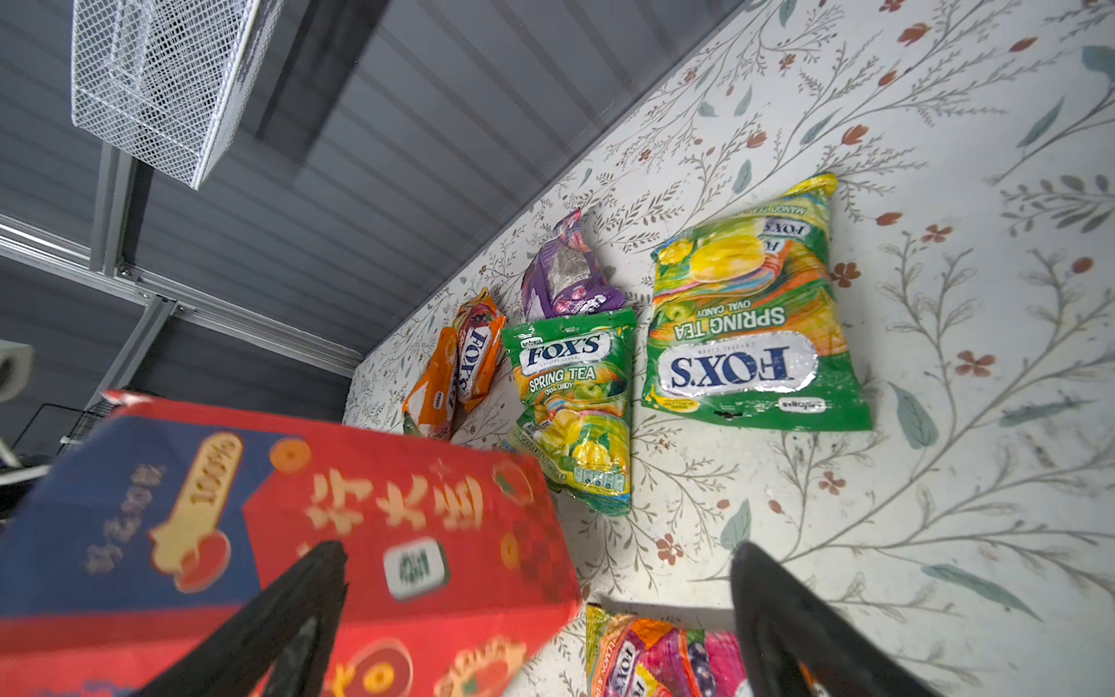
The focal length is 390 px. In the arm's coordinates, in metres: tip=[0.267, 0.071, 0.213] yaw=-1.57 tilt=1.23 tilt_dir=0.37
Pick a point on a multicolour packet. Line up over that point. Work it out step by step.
Multicolour packet: pixel (749, 359)
Where the gripper would land: (797, 596)
Offset right in the image: about 0.024 m, after correcting for the viewing angle (in raw pixels, the point is left of the landing spot)
Offset up in the image: about 0.119 m
Image right, in the arm's axes = (cos(yaw), sin(yaw)) = (cos(-1.57), sin(-1.57)) = (0.001, -1.000)
Image up, in the arm's axes = (-sin(yaw), cos(yaw)) = (1.000, 0.001)
Move = offset right * image right + offset up * image up = 0.024 * (0.001, -1.000) + 0.119 * (1.000, 0.001) = (0.119, -0.024) m
New position = tip + move = (0.267, 0.071) + (0.119, -0.024) = (0.386, 0.047) m
Length of the move = sqrt(0.119^2 + (-0.024)^2) = 0.121 m
Lined up before moving (within 0.02 m)? 0.121 >= 0.02, so no
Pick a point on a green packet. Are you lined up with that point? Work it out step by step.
Green packet: pixel (571, 354)
Where the gripper would land: (797, 596)
Offset right in the image: about -0.111 m
Offset up in the image: about 0.178 m
Image right, in the arm's axes = (cos(yaw), sin(yaw)) = (cos(-1.57), sin(-1.57)) = (0.001, -1.000)
Image up, in the arm's axes = (-sin(yaw), cos(yaw)) = (1.000, 0.001)
Move = offset right * image right + offset up * image up = -0.111 * (0.001, -1.000) + 0.178 * (1.000, 0.001) = (0.178, 0.111) m
New position = tip + move = (0.267, 0.071) + (0.178, 0.111) = (0.445, 0.182) m
Length of the move = sqrt(0.178^2 + 0.111^2) = 0.210 m
Lined up (within 0.02 m)? 0.210 >= 0.02, so no
